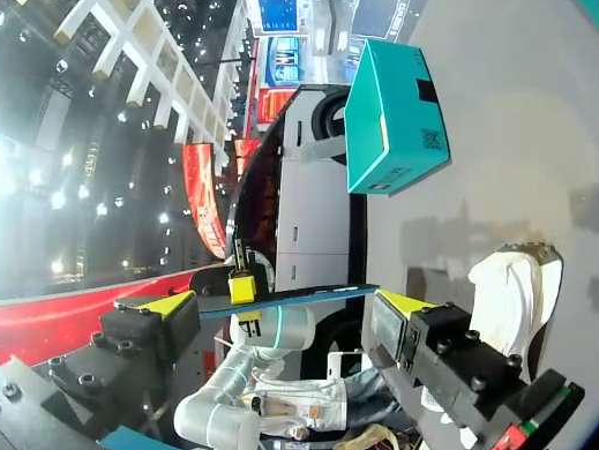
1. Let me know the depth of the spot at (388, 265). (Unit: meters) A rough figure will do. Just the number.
0.77
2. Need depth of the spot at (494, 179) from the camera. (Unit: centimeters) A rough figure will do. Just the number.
28
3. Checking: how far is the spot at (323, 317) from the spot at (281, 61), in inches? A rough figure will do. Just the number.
283
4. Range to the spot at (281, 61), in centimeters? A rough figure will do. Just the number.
636
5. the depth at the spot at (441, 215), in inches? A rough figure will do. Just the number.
18
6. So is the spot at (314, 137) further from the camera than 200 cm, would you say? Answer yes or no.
yes
